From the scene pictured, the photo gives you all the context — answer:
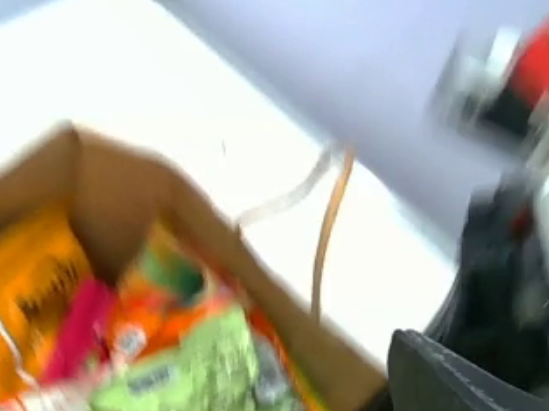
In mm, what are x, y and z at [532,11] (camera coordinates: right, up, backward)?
(221, 167, -606)

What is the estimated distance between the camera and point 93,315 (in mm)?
334

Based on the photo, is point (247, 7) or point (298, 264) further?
point (247, 7)

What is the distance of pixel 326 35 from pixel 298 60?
54 mm

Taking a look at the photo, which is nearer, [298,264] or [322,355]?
[322,355]

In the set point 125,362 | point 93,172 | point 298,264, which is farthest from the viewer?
point 298,264

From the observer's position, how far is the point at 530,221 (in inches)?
8.99

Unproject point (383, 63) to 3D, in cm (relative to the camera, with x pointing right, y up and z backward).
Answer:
(11.3, 14.8, -72.9)

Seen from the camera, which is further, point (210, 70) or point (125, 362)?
point (210, 70)

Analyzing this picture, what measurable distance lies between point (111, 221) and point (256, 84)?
0.47 meters

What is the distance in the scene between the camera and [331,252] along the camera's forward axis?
0.68m

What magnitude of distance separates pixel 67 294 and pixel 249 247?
4.02 inches

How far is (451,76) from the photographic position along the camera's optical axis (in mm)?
212

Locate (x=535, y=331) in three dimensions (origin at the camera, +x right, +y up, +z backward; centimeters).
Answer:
(8.4, -4.1, -22.3)

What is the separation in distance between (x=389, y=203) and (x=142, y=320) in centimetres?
48.7

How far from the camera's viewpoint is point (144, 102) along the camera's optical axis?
0.71 metres

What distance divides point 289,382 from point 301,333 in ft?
0.07

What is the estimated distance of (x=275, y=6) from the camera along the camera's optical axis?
0.78 meters

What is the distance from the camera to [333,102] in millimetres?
802

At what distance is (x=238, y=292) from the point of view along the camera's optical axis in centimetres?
30.5

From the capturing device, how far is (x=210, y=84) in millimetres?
749

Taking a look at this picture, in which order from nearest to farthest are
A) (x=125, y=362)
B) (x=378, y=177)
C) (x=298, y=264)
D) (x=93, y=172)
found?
(x=125, y=362) < (x=93, y=172) < (x=298, y=264) < (x=378, y=177)

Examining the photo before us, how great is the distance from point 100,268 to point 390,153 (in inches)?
19.09
